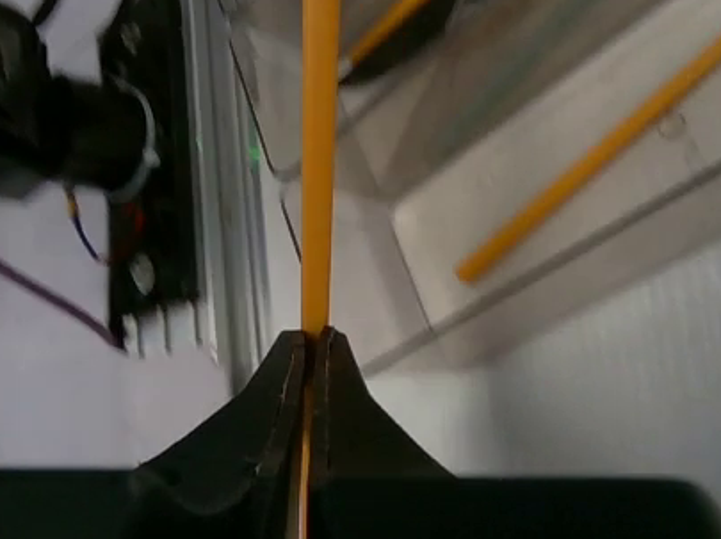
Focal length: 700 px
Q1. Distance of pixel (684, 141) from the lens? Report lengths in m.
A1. Approx. 0.22 m.

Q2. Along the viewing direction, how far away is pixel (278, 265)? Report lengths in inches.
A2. Approx. 13 in.

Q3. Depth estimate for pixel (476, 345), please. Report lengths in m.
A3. Approx. 0.26 m.

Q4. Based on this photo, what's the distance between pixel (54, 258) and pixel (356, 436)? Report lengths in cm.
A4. Approx. 47 cm.

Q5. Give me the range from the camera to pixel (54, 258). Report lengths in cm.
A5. Approx. 50 cm.

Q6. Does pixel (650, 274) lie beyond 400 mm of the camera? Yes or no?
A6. No.

